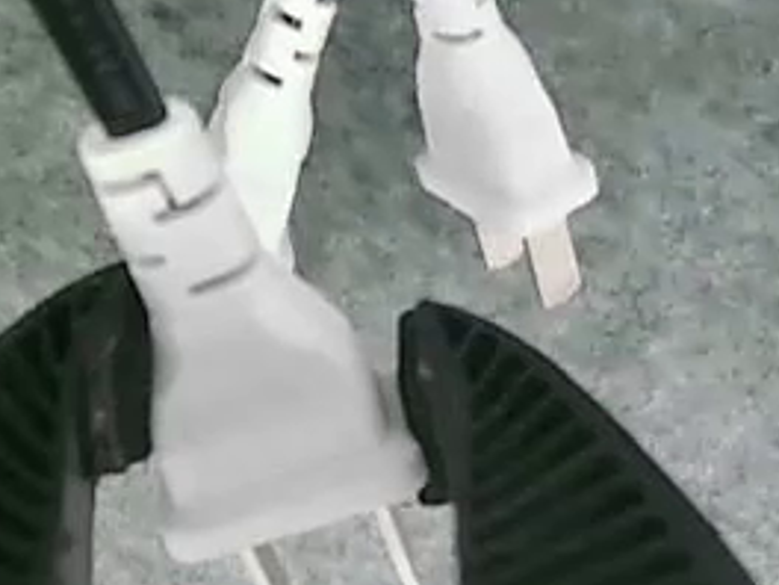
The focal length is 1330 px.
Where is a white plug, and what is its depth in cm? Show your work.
Position in the image: (497, 161)
Edges: (425, 137), (538, 78)
Size in pixels = sqrt((538 - 425)^2 + (137 - 78)^2) = 127 px
Physical size: about 1.6 cm
Distance from the camera = focal length * physical size / size in pixels = 1330 * 1.6 / 127 = 16.8 cm
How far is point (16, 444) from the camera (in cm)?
10.5
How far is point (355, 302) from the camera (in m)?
0.192
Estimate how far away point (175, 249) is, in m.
0.117
